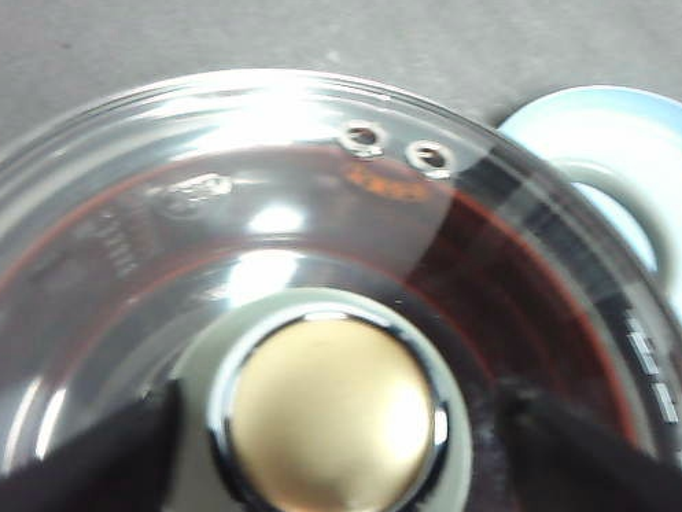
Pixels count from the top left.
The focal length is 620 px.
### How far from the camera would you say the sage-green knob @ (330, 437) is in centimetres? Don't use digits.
Eleven centimetres

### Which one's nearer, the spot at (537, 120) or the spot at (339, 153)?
The spot at (339, 153)

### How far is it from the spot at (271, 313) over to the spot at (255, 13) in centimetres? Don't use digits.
Thirty-two centimetres

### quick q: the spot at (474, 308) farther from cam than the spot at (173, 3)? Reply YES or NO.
NO

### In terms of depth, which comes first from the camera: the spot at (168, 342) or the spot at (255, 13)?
The spot at (168, 342)

